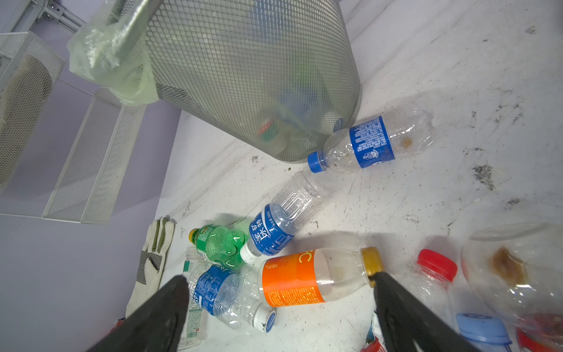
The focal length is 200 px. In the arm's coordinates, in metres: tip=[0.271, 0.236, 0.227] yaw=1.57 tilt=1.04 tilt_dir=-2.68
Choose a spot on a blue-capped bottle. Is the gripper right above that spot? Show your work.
Blue-capped bottle: pixel (396, 136)
Spot straight below the gripper: (369, 270)
Gap right in the image: about 0.058 m
Gap up in the image: about 0.134 m
Image right, in the arm's axes = (cos(yaw), sin(yaw)) = (cos(1.57), sin(1.57)) = (0.001, 1.000)
Image up, in the arm's axes = (-sin(yaw), cos(yaw)) = (-1.000, 0.001)
Move = gap right * image right + gap up * image up = 0.058 * (0.001, 1.000) + 0.134 * (-1.000, 0.001) = (-0.134, 0.058) m
Target = tip + move = (0.271, 0.236) + (-0.134, 0.058) = (0.137, 0.294) m
Distance to move = sqrt((-0.134)^2 + 0.058^2) = 0.146 m
Lined up (within 0.02 m)? 0.146 >= 0.02, so no
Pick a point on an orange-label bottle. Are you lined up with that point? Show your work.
Orange-label bottle: pixel (290, 286)
Spot straight below the gripper: (369, 270)
Gap right in the image: about -0.090 m
Gap up in the image: about -0.017 m
Image right, in the arm's axes = (cos(yaw), sin(yaw)) = (cos(1.57), sin(1.57)) = (0.001, 1.000)
Image up, in the arm's axes = (-sin(yaw), cos(yaw)) = (-1.000, 0.001)
Move = gap right * image right + gap up * image up = -0.090 * (0.001, 1.000) + (-0.017) * (-1.000, 0.001) = (0.017, -0.090) m
Target = tip + move = (0.271, 0.236) + (0.017, -0.090) = (0.288, 0.146) m
Distance to move = sqrt(0.017^2 + (-0.090)^2) = 0.092 m
Lined up (within 0.02 m)? 0.092 >= 0.02, so no
